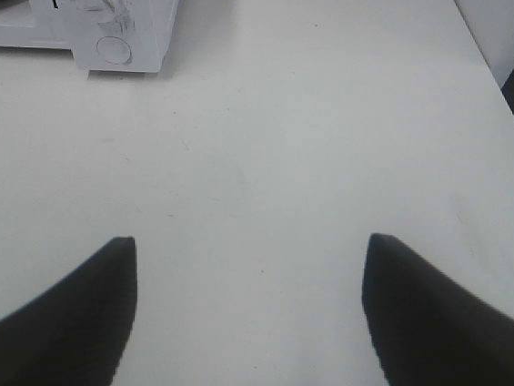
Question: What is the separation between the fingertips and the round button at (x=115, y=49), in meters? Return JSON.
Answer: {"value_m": 0.421}

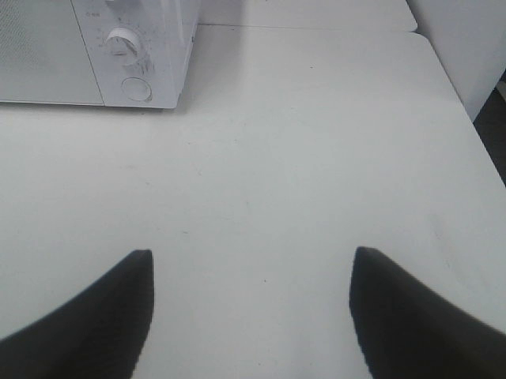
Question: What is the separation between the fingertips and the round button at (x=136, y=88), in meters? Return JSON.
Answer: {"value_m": 0.422}

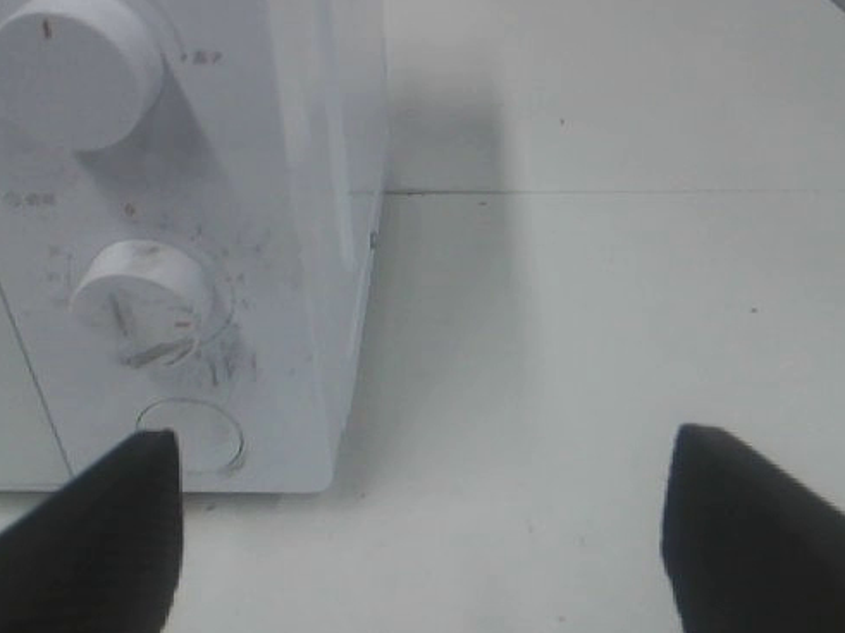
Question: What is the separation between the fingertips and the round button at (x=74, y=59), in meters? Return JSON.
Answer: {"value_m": 0.141}

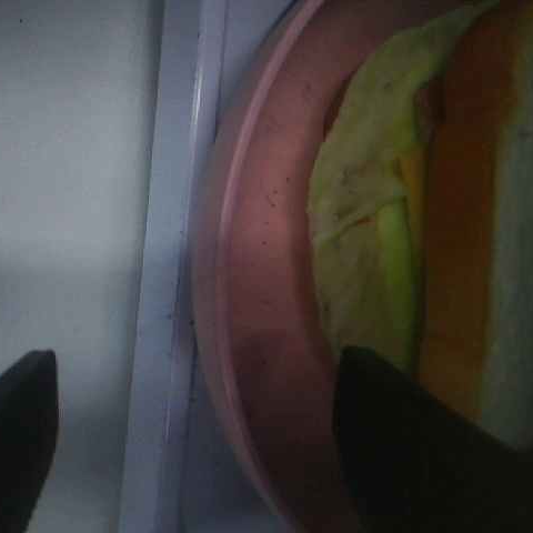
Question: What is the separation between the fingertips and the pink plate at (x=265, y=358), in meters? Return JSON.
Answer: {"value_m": 0.066}

